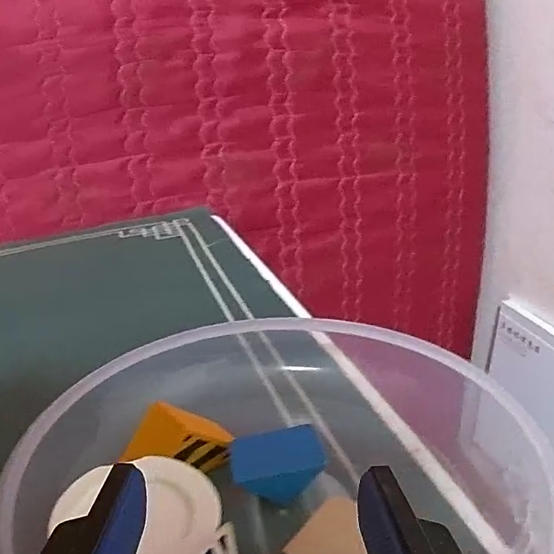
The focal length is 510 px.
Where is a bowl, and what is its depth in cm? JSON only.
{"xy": [391, 400], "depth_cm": 26.9}
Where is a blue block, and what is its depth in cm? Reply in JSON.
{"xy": [277, 467], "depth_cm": 20.5}
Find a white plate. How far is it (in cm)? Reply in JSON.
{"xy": [180, 496], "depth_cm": 19.2}
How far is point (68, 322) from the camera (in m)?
0.384
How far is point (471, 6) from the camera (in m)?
0.644
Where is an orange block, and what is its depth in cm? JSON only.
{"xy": [166, 433], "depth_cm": 22.1}
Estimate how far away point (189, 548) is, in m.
0.168
